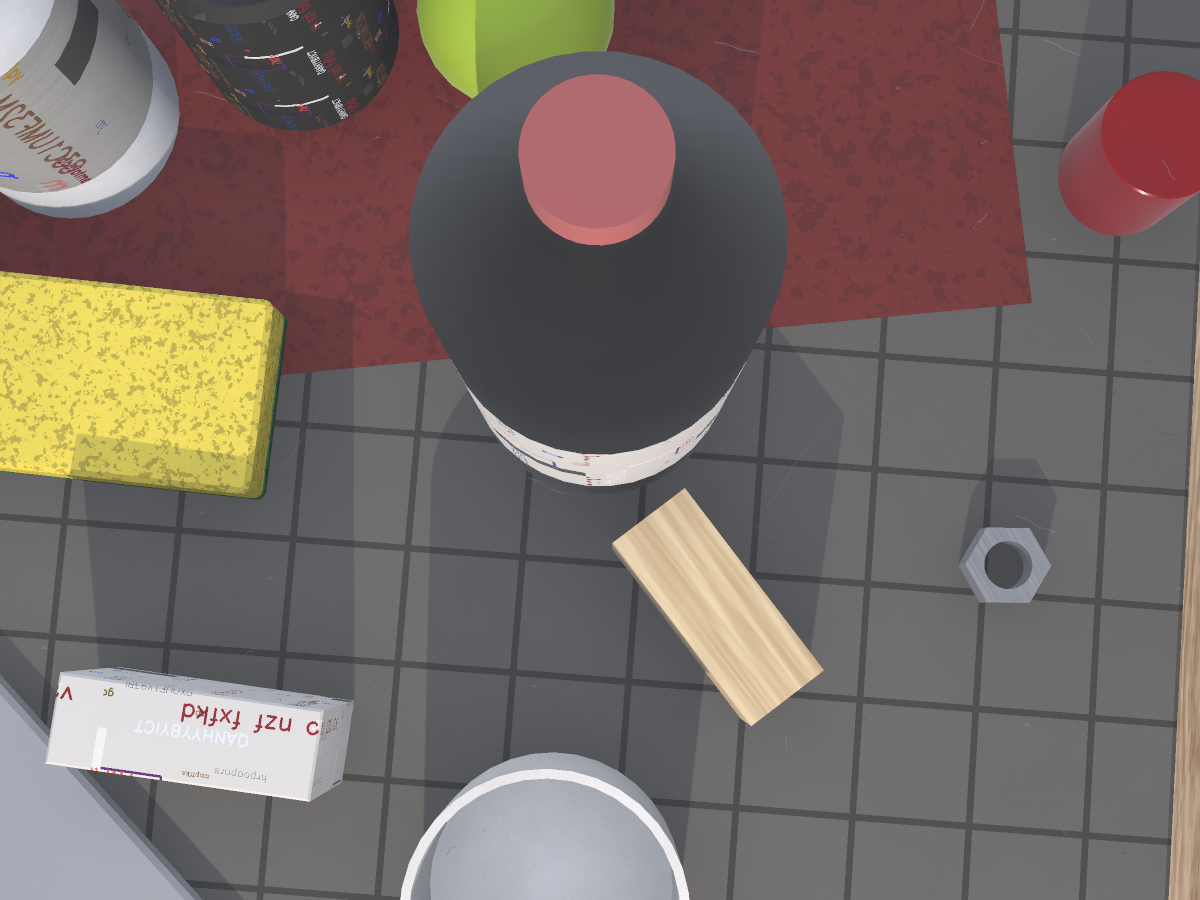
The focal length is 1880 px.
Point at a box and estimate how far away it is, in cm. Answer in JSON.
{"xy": [200, 732], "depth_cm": 58.5}
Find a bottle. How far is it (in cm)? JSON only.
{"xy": [598, 262], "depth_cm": 38.3}
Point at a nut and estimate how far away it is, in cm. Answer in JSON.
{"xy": [1029, 558], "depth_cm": 65.1}
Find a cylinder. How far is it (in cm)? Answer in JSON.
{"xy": [1135, 155], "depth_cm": 61.4}
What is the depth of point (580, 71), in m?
0.42
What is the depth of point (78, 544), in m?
0.66
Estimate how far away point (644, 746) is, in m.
0.66
